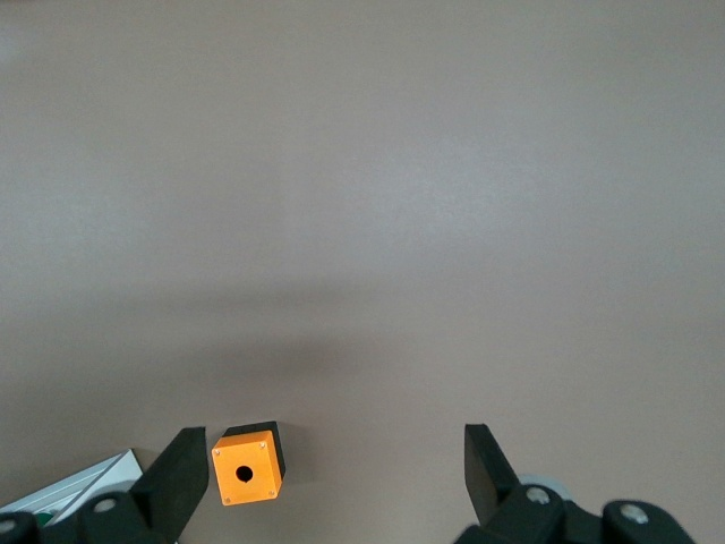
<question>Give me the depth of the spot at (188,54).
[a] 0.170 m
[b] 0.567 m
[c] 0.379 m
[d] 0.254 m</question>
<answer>b</answer>
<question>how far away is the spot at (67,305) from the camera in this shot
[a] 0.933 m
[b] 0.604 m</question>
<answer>b</answer>
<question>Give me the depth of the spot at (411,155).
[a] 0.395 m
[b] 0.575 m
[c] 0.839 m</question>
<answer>b</answer>
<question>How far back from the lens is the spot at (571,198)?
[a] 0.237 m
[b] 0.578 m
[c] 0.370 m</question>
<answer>b</answer>
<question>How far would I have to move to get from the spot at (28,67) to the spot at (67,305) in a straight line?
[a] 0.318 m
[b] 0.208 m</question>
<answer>a</answer>
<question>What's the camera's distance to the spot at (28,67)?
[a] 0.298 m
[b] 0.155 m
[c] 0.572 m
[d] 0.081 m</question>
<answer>c</answer>
